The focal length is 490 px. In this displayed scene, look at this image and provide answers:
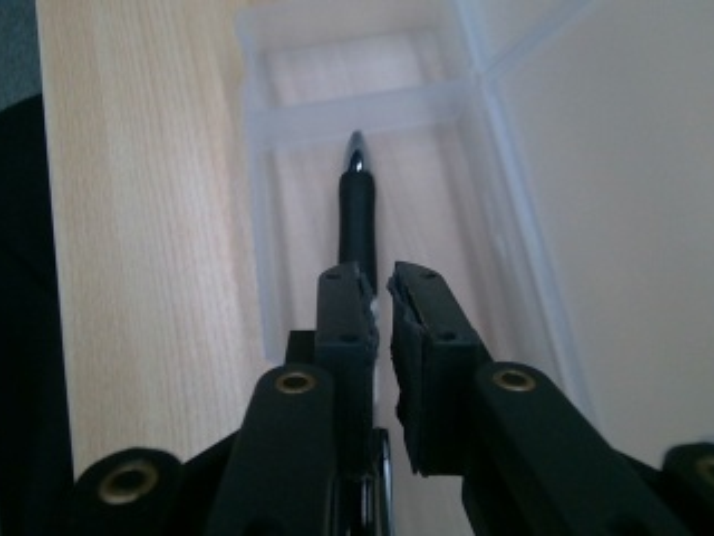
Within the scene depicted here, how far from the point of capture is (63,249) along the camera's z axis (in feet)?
0.501

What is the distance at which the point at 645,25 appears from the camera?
0.173m

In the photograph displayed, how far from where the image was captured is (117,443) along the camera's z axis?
0.135m

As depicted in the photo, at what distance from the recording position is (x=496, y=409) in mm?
66

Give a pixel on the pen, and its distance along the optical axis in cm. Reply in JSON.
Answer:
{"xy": [358, 206], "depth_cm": 14.4}

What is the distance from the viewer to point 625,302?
0.143m

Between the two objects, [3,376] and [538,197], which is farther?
[3,376]

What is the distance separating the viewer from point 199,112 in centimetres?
16.7

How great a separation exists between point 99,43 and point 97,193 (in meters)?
0.064

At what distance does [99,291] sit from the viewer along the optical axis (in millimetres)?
148

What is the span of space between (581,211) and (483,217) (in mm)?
30

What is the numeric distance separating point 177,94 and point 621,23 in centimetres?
15.9

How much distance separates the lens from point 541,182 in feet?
0.510

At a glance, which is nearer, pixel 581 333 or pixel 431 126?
pixel 581 333

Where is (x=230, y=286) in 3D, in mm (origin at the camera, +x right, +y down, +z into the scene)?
(-39, 6, 148)

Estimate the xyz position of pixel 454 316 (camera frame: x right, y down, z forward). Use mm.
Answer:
(16, 8, 84)

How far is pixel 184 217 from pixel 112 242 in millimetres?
24

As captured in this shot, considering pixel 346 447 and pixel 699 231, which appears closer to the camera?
pixel 346 447
